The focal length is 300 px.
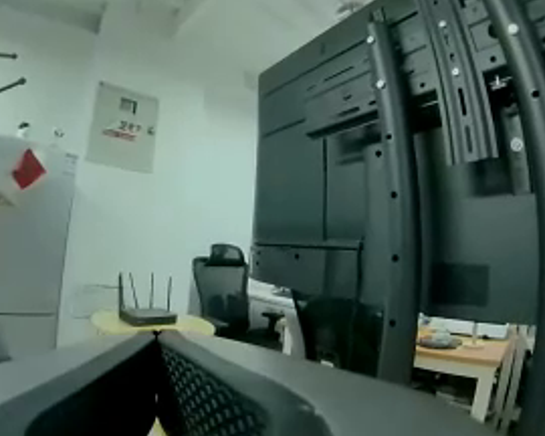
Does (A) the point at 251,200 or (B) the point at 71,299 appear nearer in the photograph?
(B) the point at 71,299

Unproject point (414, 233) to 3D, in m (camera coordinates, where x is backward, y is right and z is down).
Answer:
(-0.460, 0.206, 0.023)

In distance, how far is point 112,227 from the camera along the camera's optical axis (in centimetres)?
171.8

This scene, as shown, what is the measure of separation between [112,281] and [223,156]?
137.9 centimetres

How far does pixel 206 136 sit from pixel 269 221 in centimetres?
175.6

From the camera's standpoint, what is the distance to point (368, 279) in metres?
0.60

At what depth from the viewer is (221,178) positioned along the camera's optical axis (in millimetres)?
2497

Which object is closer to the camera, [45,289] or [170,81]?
[45,289]

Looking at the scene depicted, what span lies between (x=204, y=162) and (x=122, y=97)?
835mm

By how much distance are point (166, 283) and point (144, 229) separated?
41.6 centimetres

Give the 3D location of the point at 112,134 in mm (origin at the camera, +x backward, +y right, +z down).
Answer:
(-1729, -1015, -548)

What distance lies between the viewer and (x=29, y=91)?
1.46 m

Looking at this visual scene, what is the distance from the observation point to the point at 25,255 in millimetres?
1070

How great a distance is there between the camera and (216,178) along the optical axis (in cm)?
246.2

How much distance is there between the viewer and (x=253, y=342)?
211.7 centimetres

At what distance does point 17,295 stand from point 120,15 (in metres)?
2.11

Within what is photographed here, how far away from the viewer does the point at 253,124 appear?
9.566 ft

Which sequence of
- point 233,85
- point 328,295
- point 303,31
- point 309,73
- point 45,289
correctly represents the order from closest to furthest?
point 328,295
point 309,73
point 45,289
point 303,31
point 233,85

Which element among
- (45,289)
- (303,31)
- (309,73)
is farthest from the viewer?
(303,31)

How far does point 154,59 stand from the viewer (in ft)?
6.52

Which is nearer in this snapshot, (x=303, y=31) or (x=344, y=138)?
(x=344, y=138)

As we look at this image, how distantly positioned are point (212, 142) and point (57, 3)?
5.687 feet

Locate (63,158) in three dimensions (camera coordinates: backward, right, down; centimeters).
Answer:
(-122.2, -100.1, -28.6)
